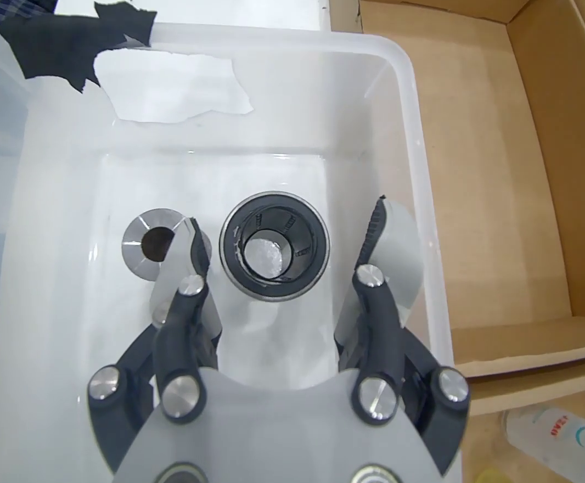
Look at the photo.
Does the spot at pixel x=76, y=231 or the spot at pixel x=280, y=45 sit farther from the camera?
The spot at pixel x=76, y=231.
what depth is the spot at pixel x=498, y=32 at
9.6 inches.
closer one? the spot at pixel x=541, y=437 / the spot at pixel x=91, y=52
The spot at pixel x=91, y=52.
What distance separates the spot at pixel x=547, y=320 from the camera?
8.3 inches.
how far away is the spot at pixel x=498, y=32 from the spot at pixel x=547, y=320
11.6 inches.
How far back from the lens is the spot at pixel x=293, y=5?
8.8 inches.
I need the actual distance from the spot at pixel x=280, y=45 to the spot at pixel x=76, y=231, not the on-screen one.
7.0 inches.
